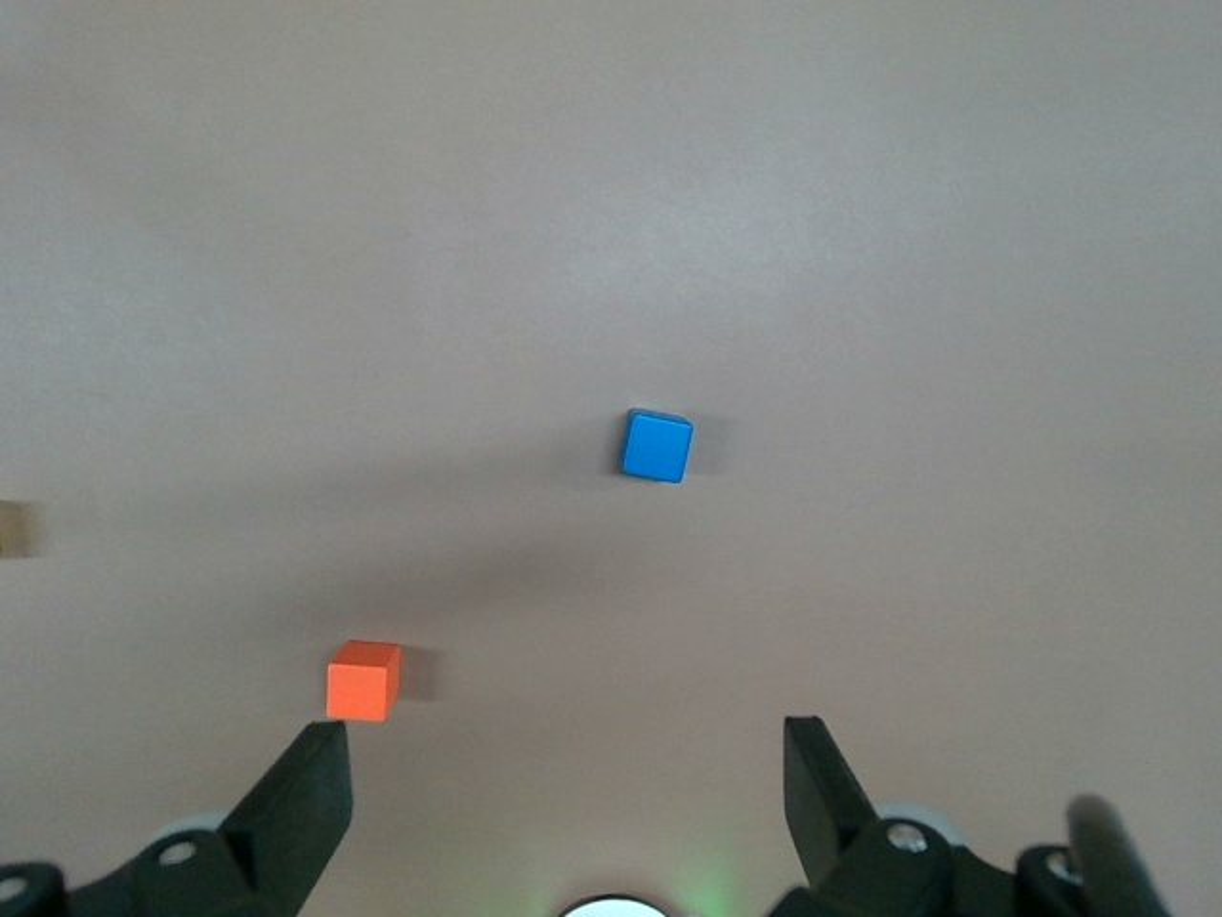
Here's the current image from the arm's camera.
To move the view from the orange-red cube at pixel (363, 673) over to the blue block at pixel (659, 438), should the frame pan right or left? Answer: Right.
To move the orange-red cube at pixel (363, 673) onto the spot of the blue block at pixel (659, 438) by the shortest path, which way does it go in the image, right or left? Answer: Right.
